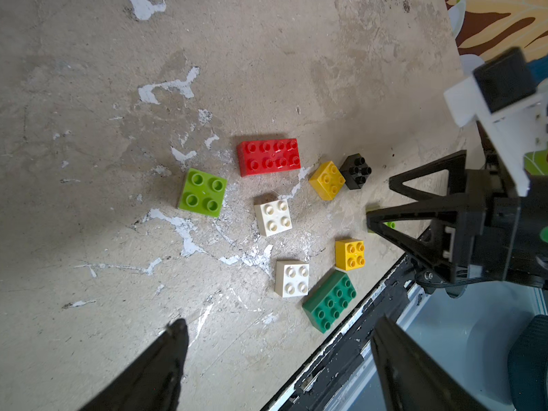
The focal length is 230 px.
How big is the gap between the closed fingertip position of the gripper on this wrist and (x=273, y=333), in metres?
0.184

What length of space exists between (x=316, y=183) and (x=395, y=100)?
214 millimetres

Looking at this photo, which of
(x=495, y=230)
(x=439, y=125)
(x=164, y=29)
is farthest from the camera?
(x=439, y=125)

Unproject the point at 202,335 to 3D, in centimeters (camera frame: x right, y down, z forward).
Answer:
(-6.8, 11.6, 22.6)

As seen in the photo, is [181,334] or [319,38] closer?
[181,334]

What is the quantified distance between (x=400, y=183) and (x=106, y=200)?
297 mm

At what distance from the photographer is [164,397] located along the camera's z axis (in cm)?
8.3

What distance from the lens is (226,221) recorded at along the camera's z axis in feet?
0.781

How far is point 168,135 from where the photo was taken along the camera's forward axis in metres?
0.215

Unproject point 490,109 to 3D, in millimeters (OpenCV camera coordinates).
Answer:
(153, -63, 153)

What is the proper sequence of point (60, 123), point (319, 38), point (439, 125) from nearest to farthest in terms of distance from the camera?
point (60, 123) < point (319, 38) < point (439, 125)

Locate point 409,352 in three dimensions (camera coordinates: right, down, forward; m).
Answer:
(0.044, 0.045, 0.073)

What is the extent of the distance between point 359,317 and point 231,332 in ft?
0.587

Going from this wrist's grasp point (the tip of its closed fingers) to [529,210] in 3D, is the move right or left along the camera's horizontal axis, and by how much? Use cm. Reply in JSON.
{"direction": "right", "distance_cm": 18.2}

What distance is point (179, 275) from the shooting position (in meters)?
0.218

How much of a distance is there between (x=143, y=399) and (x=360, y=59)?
15.44 inches

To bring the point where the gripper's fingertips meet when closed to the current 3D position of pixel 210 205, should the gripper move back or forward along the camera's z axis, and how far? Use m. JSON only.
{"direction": "forward", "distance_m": 0.095}

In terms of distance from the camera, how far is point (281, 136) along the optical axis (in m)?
0.266

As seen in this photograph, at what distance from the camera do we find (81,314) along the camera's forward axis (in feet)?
0.616

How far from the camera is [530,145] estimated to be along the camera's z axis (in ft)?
0.515

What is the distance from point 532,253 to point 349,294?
6.60 inches

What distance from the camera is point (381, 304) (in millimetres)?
333

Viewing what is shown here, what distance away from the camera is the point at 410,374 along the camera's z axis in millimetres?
72

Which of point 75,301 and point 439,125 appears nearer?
point 75,301

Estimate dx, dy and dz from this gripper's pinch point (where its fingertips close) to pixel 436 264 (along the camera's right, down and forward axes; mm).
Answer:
(125, -5, 82)

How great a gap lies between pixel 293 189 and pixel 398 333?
0.664 ft

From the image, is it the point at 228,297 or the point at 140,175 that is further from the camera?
the point at 228,297
